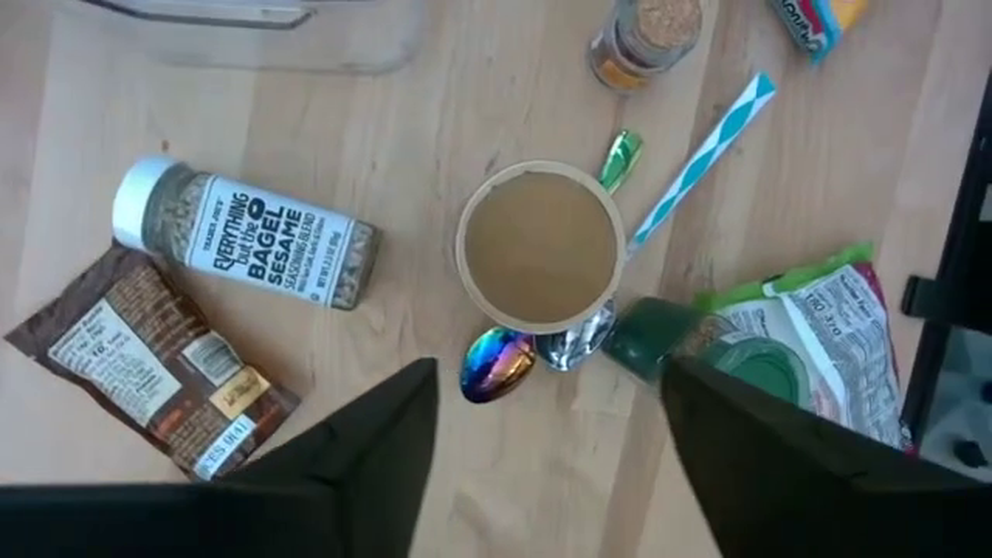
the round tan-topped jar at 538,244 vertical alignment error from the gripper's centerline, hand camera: up: 1.2 cm
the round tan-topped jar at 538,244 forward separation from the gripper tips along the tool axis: 5.9 cm
